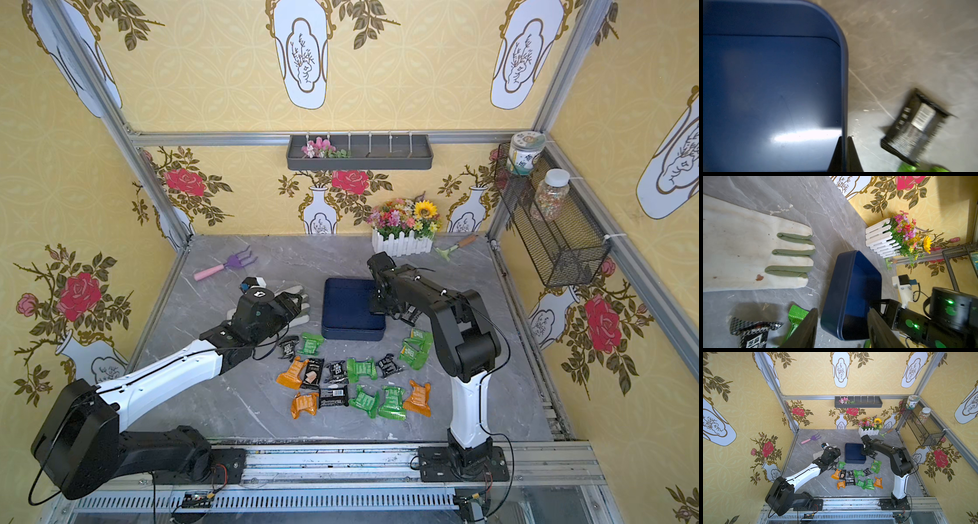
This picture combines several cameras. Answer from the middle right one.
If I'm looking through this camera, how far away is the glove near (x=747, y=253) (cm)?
about 16.1 centimetres

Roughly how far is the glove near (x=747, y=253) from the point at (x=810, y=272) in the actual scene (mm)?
about 121 millimetres

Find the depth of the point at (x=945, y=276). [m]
about 0.574 metres

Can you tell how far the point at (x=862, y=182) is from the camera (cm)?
about 38.7 centimetres

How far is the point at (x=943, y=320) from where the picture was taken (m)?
about 0.189 metres

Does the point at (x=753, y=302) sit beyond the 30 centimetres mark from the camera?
no

